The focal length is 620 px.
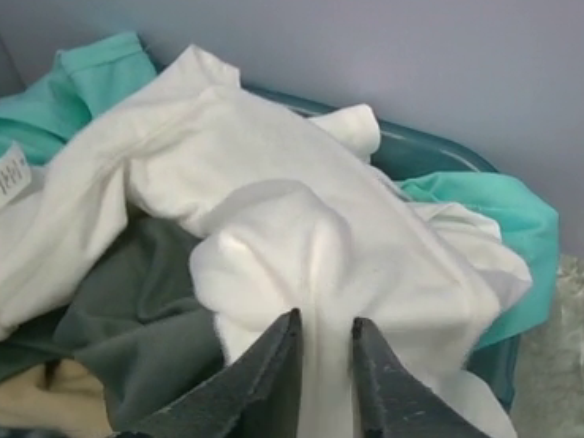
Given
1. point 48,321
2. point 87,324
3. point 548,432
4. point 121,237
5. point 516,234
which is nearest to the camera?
point 87,324

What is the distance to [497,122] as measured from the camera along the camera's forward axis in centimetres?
40.5

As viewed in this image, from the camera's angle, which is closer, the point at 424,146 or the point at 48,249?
the point at 48,249

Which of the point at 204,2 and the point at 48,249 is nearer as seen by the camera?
the point at 48,249

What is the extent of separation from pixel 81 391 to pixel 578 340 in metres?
0.357

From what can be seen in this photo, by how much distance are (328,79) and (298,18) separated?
5.2 cm

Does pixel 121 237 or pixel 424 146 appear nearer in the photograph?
pixel 121 237

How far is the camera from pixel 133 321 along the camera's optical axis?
1.029ft

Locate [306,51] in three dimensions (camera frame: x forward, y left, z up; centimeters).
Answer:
(41.2, -1.0, 10.9)

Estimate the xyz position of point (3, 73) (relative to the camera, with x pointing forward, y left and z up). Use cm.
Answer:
(52.3, 22.8, 11.5)

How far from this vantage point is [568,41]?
334mm

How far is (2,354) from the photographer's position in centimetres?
35.0

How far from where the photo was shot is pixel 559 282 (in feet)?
1.581

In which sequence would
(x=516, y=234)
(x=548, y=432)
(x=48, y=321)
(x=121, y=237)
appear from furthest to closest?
(x=548, y=432) → (x=516, y=234) → (x=48, y=321) → (x=121, y=237)

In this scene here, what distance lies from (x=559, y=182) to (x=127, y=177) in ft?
0.973

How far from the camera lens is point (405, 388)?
0.313ft

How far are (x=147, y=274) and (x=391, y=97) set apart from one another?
0.204 metres

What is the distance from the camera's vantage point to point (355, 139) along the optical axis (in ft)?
1.291

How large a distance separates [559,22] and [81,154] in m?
0.261

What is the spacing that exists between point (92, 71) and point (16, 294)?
17.1cm

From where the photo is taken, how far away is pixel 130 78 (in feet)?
1.444

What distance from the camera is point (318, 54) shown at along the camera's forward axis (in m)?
0.411

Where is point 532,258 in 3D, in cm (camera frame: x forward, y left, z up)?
(38.2, -15.4, -2.5)
